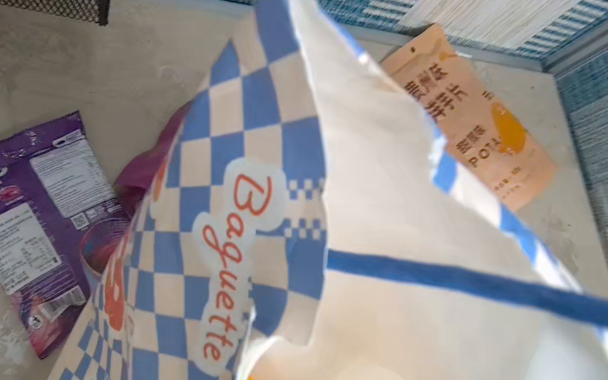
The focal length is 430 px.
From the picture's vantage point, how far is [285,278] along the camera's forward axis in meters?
0.09

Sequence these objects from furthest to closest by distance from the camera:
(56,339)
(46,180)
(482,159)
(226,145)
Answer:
(482,159) > (46,180) > (56,339) > (226,145)

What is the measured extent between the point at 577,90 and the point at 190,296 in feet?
3.10

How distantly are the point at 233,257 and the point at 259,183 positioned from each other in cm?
1.8

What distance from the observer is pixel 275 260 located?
0.10m

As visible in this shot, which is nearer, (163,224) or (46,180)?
(163,224)

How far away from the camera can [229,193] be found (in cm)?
10.5

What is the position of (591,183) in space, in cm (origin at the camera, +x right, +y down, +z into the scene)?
(47.8, -0.1, 85.9)

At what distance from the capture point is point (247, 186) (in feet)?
0.34

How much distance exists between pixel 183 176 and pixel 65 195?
0.934 ft

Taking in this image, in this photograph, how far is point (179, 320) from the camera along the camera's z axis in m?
0.11

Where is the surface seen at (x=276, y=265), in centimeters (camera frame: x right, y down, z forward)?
(-0.7, 1.6, 9.6)

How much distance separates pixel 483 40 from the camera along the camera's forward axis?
2.642ft

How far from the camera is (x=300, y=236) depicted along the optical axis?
94mm

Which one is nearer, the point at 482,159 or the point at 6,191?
the point at 6,191

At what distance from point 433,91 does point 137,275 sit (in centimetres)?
59.7

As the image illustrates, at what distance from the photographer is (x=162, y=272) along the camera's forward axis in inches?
4.66

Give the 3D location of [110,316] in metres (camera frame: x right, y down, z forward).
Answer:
(-0.071, 0.043, 0.141)

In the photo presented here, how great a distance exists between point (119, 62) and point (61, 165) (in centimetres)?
14.4

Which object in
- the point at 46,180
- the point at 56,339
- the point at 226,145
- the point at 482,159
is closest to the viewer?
the point at 226,145

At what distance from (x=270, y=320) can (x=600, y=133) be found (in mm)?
912

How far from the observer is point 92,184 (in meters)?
0.36

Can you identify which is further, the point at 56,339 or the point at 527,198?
the point at 527,198
